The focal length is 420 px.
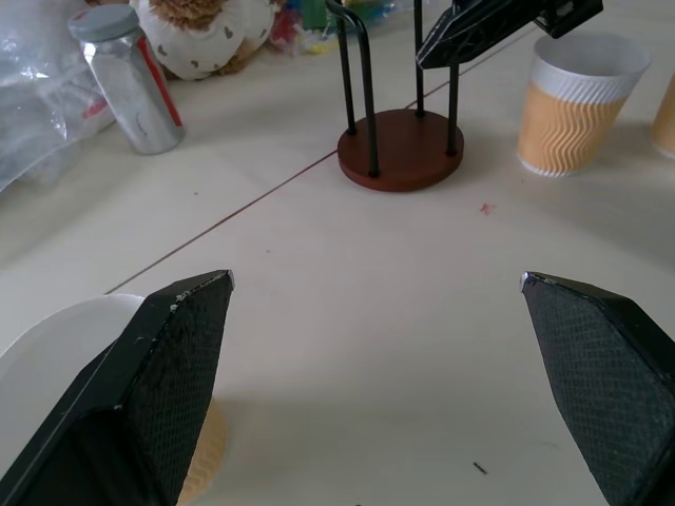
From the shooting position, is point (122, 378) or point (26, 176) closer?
point (122, 378)

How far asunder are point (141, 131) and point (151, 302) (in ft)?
1.054

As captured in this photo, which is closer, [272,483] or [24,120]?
[272,483]

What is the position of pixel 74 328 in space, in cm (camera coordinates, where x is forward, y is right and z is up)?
(15.4, -9.8, -2.8)

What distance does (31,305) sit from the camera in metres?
0.265

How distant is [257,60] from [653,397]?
0.490 meters

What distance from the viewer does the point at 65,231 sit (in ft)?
1.017

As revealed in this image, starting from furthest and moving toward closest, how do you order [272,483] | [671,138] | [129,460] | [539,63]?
1. [671,138]
2. [539,63]
3. [272,483]
4. [129,460]

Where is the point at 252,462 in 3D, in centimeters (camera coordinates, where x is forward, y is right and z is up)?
(19.5, -3.9, -9.8)

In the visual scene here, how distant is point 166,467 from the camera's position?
6.5cm

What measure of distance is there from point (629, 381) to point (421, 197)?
0.246 meters

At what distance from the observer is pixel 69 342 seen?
0.498ft

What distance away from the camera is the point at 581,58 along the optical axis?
28.6 centimetres

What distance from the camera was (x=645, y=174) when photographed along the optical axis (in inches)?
11.88

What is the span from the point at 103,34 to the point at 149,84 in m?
0.045

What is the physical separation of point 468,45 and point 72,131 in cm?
30.5

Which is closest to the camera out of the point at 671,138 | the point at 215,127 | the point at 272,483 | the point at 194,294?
the point at 194,294

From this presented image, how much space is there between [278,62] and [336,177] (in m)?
0.213

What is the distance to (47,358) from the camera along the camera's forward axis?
0.481 feet

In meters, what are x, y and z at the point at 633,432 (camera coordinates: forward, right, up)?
(0.064, 0.047, -0.028)

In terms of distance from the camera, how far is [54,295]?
0.883ft

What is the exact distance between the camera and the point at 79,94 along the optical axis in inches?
13.38

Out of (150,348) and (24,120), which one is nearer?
(150,348)
